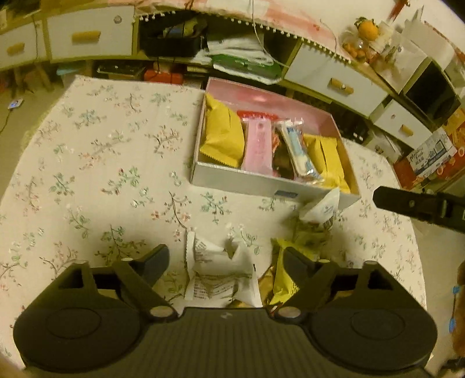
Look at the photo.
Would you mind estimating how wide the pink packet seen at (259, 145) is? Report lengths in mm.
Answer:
35 mm
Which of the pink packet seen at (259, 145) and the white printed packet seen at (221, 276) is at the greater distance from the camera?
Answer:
The pink packet
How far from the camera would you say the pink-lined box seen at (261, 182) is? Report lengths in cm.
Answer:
26.3 cm
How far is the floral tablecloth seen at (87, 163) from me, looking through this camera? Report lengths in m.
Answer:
0.241 m
